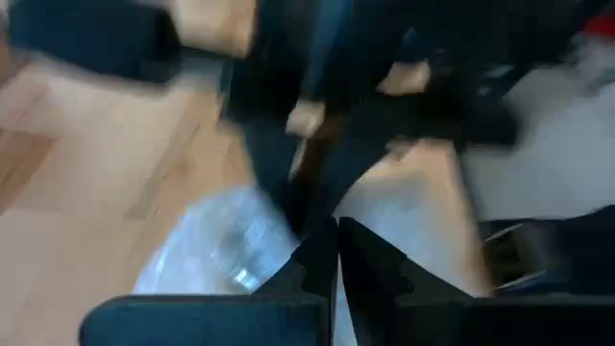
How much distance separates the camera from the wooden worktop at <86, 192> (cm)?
25.1 cm
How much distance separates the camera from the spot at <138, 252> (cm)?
23.4 cm
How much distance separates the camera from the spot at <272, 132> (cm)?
13.1 cm
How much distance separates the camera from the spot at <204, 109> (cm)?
33.6 cm
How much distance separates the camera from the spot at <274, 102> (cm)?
12.5 cm
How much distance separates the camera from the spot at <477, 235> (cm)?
30.6 cm
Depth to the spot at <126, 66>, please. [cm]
10.2 cm
